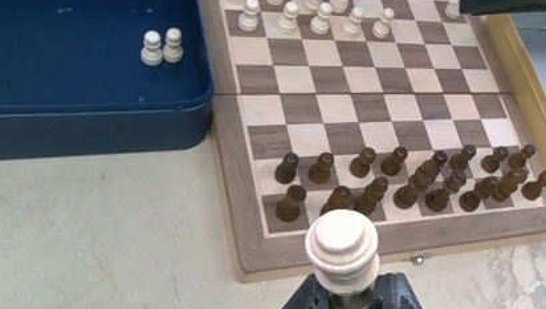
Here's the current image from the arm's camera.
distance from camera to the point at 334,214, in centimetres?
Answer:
It's about 12.2cm away.
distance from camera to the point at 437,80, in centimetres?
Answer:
It's about 51.5cm away.
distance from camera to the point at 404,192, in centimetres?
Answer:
It's about 42.9cm away.
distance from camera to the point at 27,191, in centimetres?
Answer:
It's about 41.7cm away.
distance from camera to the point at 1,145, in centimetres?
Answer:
It's about 40.9cm away.
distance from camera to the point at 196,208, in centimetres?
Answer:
It's about 43.2cm away.
